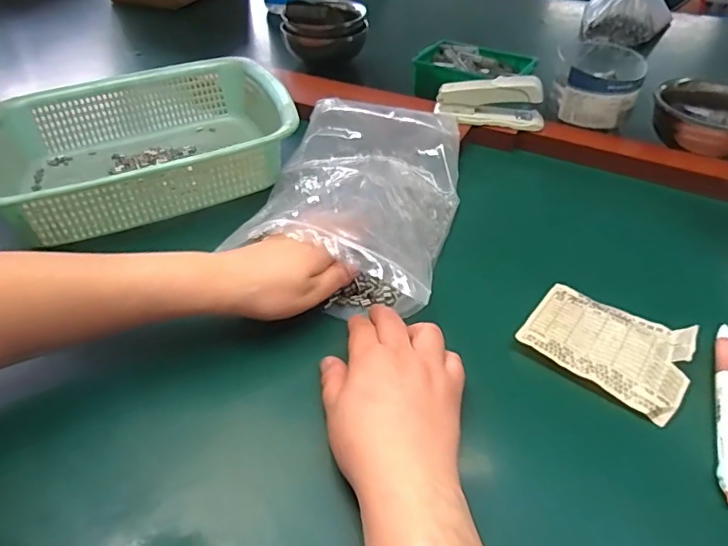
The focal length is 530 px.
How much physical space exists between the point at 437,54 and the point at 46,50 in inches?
32.09

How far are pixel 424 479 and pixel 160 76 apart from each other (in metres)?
0.54

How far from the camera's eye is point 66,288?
0.33 meters

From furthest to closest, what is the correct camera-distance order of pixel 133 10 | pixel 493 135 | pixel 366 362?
pixel 133 10
pixel 493 135
pixel 366 362

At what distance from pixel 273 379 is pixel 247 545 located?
104 mm

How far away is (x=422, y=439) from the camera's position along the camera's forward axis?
299mm

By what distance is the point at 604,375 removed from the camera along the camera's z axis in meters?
0.38

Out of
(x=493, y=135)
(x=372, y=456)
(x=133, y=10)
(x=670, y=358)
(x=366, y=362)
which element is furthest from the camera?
(x=133, y=10)

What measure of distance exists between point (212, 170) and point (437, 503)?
343 millimetres

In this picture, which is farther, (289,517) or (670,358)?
(670,358)

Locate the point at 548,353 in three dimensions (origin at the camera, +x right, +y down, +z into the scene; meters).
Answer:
(0.132, 0.056, 0.390)

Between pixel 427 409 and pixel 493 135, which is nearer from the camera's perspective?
pixel 427 409

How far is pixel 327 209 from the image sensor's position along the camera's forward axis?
439 mm

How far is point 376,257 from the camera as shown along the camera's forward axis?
1.338ft

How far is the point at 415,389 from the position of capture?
0.32 meters

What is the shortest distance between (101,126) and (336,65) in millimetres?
372

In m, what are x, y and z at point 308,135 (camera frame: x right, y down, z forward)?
(-0.060, -0.149, 0.554)

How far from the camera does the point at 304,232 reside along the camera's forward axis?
1.335 ft

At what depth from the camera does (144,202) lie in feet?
1.56

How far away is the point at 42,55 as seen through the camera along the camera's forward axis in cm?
101.1

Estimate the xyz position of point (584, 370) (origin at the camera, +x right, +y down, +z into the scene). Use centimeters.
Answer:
(15.4, 6.6, 38.4)

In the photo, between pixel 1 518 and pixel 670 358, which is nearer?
pixel 1 518

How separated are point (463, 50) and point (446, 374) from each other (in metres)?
0.52
